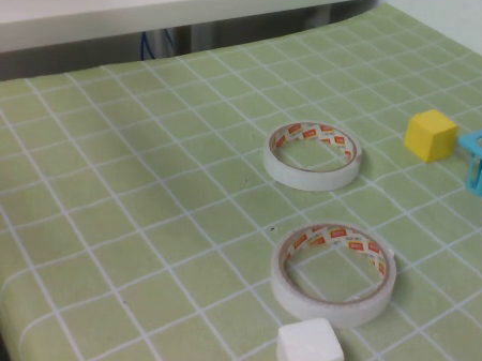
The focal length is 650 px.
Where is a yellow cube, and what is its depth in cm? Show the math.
Pixel: (432, 131)
Edge pixels: (424, 159), (437, 111)
Apparent size = √((437 − 424)² + (159 − 111)²) = 50 px
True size ≈ 5.3 cm
Depth = focal length × true size ÷ apparent size = 650 × 5.3 ÷ 50 = 68.9 cm
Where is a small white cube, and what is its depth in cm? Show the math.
Pixel: (307, 345)
Edge pixels: (277, 343), (339, 343)
Apparent size = 339 − 277 = 62 px
True size ≈ 3.9 cm
Depth = focal length × true size ÷ apparent size = 650 × 3.9 ÷ 62 = 40.9 cm
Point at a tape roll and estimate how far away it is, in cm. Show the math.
Pixel: (350, 313)
Edge pixels: (272, 260), (393, 286)
Apparent size = √((393 − 272)² + (286 − 260)²) = 124 px
True size ≈ 9.2 cm
Depth = focal length × true size ÷ apparent size = 650 × 9.2 ÷ 124 = 48.2 cm
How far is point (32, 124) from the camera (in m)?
0.632
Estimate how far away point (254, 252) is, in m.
0.519
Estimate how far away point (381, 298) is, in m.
0.470
